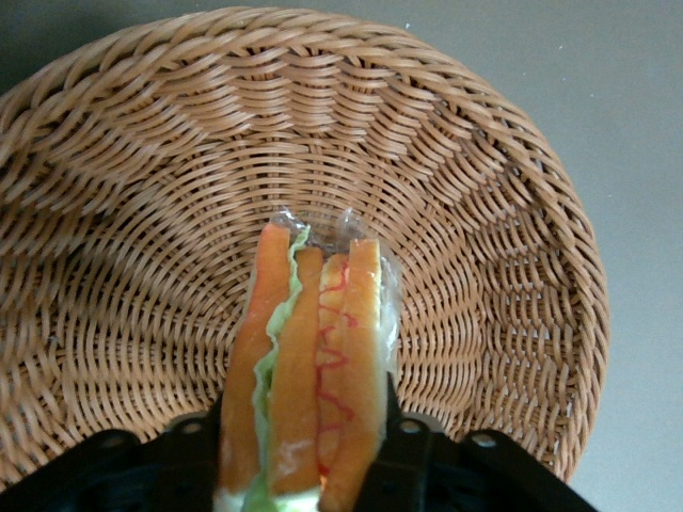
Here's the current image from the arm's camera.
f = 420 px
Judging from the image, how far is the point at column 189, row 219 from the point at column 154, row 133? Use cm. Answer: approximately 4.1 centimeters
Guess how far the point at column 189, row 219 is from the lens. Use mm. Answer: approximately 190 millimeters
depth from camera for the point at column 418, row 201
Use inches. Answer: approximately 8.2 inches
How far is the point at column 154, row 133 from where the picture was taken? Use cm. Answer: approximately 16.5 centimeters
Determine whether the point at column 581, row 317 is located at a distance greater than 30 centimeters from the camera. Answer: no
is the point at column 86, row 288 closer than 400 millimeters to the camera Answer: yes
